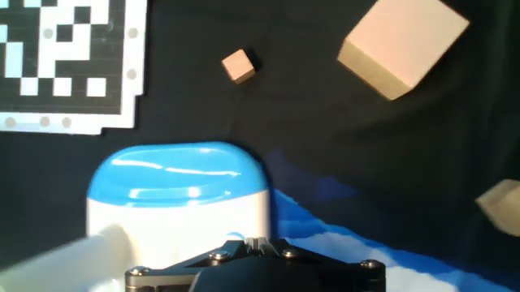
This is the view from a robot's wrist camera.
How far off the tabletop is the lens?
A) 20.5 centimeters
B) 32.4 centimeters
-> B) 32.4 centimeters
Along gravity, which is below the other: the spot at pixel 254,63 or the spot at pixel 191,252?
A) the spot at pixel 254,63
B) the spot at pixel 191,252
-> A) the spot at pixel 254,63
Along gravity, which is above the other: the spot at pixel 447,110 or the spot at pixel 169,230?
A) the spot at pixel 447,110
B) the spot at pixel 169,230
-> B) the spot at pixel 169,230
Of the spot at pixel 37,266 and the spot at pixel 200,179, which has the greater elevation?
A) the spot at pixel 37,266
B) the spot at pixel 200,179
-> A) the spot at pixel 37,266
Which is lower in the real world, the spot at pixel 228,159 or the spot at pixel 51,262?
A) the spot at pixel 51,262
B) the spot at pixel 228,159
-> B) the spot at pixel 228,159
